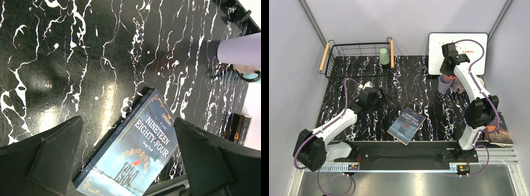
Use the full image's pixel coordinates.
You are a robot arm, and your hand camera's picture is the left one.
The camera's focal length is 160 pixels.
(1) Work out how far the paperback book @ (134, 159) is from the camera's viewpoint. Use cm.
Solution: Around 29.4 cm
